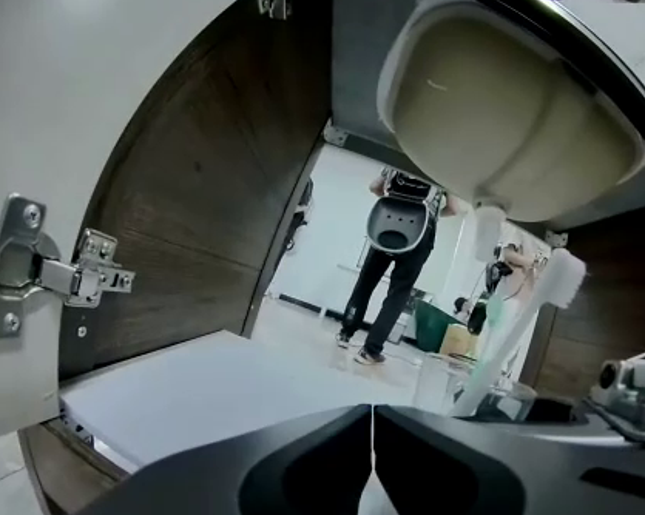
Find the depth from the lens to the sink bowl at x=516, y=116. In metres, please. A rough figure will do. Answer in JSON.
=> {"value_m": 0.23}
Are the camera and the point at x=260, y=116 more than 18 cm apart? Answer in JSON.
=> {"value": true}
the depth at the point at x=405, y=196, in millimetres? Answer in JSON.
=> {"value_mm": 1299}
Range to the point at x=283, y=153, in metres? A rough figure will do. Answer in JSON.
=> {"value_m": 0.39}
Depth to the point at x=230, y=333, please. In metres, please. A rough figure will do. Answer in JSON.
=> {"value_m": 0.36}
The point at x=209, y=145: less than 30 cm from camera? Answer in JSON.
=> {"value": true}
